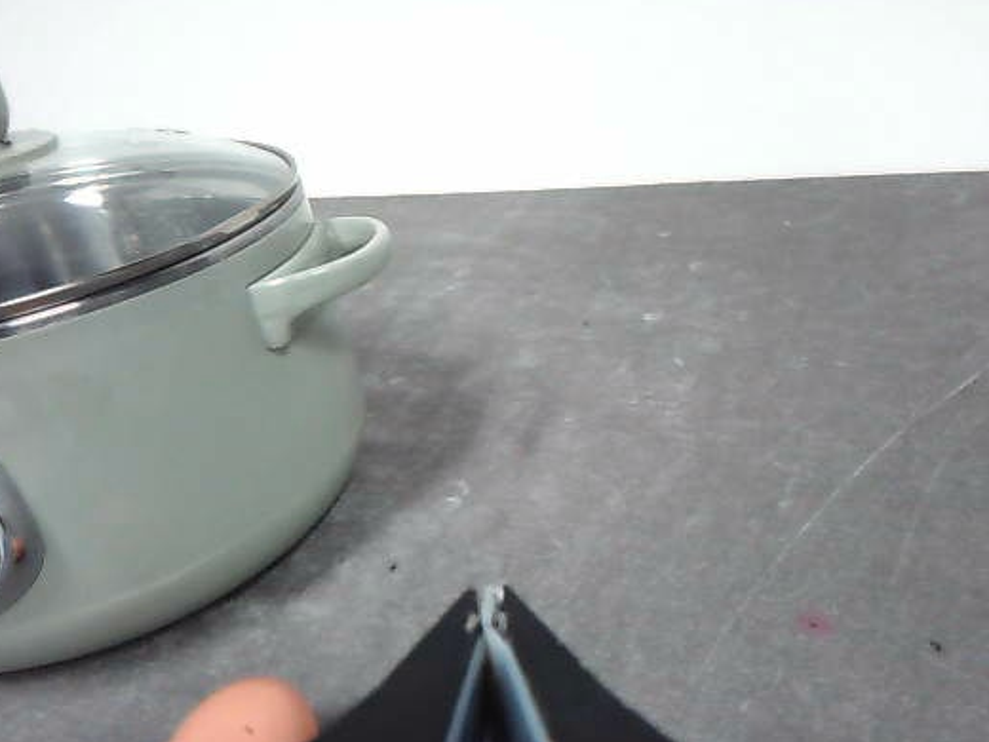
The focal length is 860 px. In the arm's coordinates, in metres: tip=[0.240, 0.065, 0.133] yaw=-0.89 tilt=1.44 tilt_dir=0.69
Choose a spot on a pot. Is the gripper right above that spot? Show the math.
Pot: pixel (96, 427)
Going straight down, the gripper lands: below the picture
Gap right in the picture: about -0.124 m
Gap up in the picture: about 0.131 m
Picture right, in the arm's axes = (cos(yaw), sin(yaw)) = (cos(-0.89), sin(-0.89)) = (0.629, -0.777)
Picture up, in the arm's axes = (-sin(yaw), cos(yaw)) = (0.777, 0.629)
Move = gap right * picture right + gap up * picture up = -0.124 * (0.629, -0.777) + 0.131 * (0.777, 0.629) = (0.024, 0.179) m
New position = tip + move = (0.240, 0.065) + (0.024, 0.179) = (0.264, 0.244) m
Distance to move = sqrt(0.024^2 + 0.179^2) = 0.181 m
Lined up (within 0.02 m)? 0.181 >= 0.02, so no
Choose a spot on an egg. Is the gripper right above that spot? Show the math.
Egg: pixel (238, 729)
Going straight down, the gripper lands: below the picture
Gap right in the picture: about -0.076 m
Gap up in the picture: about 0.067 m
Picture right, in the arm's axes = (cos(yaw), sin(yaw)) = (cos(-0.89), sin(-0.89)) = (0.629, -0.777)
Picture up, in the arm's axes = (-sin(yaw), cos(yaw)) = (0.777, 0.629)
Move = gap right * picture right + gap up * picture up = -0.076 * (0.629, -0.777) + 0.067 * (0.777, 0.629) = (0.004, 0.101) m
New position = tip + move = (0.240, 0.065) + (0.004, 0.101) = (0.244, 0.166) m
Distance to move = sqrt(0.004^2 + 0.101^2) = 0.101 m
Lined up (within 0.02 m)? 0.101 >= 0.02, so no
